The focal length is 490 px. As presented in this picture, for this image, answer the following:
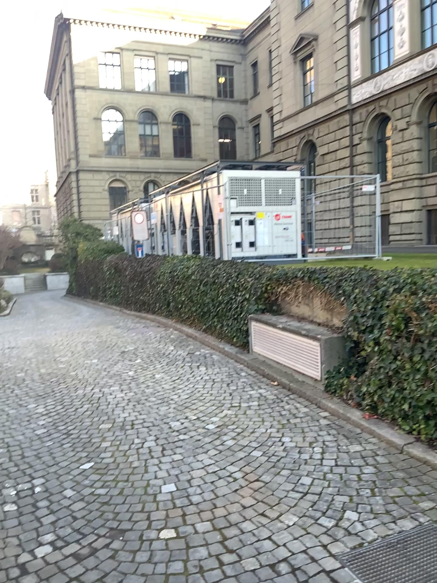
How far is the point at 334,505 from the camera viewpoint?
9.59ft

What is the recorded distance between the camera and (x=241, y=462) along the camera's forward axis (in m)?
3.57

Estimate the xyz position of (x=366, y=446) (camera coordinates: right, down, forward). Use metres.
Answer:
(1.12, 1.21, 3.66)

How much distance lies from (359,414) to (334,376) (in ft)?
1.90

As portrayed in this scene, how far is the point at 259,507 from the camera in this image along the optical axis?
2959mm

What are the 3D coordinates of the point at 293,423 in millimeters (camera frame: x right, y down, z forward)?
(661, 1203, 4219)

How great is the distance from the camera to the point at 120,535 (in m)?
2.77

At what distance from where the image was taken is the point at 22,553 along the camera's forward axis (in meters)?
2.65

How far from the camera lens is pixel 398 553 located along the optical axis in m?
2.48

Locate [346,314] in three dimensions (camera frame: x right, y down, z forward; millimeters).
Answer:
(1275, 290, 4820)

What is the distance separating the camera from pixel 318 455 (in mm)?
3578

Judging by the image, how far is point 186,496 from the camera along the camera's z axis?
10.3 feet

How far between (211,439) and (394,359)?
163cm

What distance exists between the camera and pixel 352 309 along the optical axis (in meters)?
4.69
